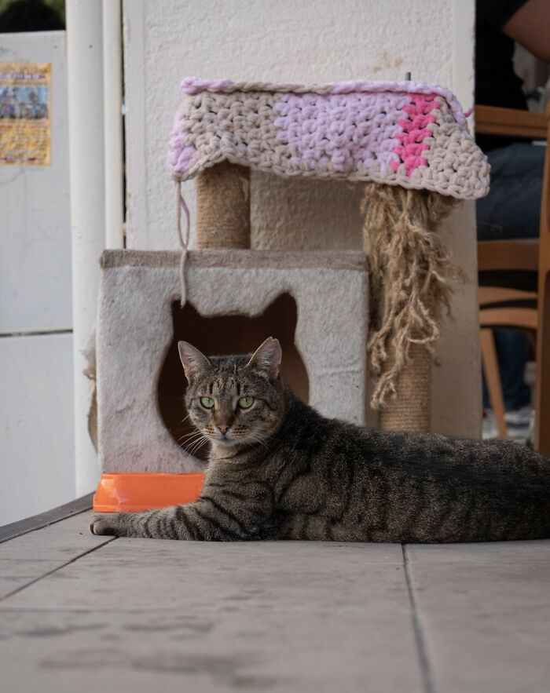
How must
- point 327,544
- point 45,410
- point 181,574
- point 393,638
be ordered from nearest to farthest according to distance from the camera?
point 393,638
point 181,574
point 327,544
point 45,410

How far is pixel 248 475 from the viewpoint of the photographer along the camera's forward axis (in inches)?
78.5

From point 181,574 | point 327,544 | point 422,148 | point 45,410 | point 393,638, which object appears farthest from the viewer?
point 45,410

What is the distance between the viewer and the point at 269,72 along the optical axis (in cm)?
287

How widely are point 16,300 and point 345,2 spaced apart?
1.72m

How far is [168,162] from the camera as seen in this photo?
2508 millimetres

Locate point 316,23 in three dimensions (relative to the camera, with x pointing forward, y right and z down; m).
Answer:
(2.87, 0.14, -1.06)

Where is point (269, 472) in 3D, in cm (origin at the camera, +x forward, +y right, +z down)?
(198, -1, 29)

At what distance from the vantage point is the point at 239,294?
2473mm

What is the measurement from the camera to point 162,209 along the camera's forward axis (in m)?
2.90

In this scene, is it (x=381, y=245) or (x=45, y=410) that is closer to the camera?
(x=381, y=245)

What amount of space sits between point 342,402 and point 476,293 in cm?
69

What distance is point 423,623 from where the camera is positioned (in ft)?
3.57

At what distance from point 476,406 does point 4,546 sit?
1.68 m

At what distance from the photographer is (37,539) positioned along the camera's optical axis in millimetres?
1847

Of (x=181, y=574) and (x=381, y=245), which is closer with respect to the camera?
(x=181, y=574)

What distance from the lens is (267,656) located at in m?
0.95

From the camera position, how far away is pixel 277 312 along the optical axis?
3.07 m

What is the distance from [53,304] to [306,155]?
1.49 meters

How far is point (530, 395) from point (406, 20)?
4.07 metres

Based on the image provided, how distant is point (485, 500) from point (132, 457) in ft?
3.50

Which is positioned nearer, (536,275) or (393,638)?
(393,638)

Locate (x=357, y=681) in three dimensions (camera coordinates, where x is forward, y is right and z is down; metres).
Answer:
(0.87, 0.08, 0.33)
